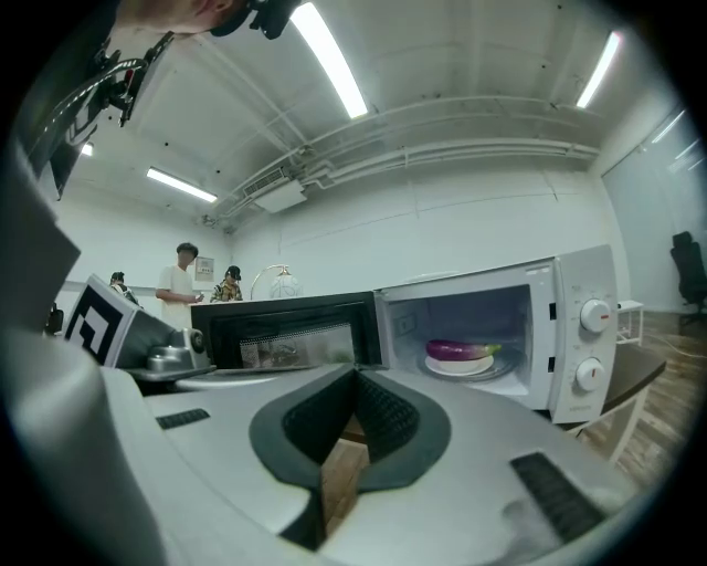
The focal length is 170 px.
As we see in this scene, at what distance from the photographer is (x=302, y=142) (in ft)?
6.774

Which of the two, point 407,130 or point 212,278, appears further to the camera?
point 212,278

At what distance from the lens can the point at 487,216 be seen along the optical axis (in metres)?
1.930

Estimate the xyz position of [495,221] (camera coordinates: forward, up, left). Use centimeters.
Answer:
(188.9, 82.8, -200.0)

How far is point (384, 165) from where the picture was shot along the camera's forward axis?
211.8 cm

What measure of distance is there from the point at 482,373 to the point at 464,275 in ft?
0.669

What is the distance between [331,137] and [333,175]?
0.622 m

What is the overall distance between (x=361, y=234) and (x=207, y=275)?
3770 millimetres

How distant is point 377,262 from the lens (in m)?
2.497

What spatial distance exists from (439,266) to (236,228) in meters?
4.834

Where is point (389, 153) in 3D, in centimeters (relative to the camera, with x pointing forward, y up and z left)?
(194.5, 173.9, -47.4)

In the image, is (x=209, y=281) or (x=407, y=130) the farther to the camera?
(x=209, y=281)

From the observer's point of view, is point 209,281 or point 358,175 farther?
point 209,281

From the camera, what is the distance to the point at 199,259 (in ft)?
10.088

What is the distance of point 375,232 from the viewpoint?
252.9cm

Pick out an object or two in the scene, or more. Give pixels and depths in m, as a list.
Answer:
- purple eggplant [462, 350]: 0.310 m

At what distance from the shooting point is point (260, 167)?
2436 mm

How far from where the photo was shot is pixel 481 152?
1.684 m
